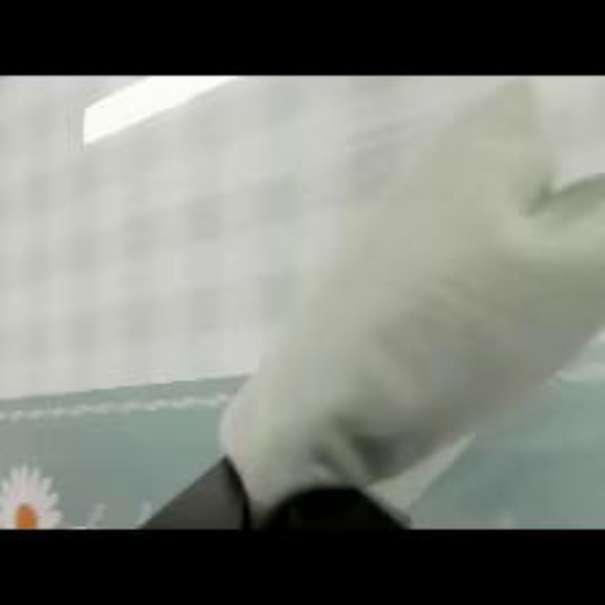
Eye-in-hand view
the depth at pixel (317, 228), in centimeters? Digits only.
47.0

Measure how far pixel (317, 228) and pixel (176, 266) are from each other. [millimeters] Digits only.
147

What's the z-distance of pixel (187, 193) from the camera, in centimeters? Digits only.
54.9

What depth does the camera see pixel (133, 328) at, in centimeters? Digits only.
58.5

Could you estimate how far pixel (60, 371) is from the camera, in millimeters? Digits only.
648

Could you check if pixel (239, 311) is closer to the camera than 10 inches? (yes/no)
no

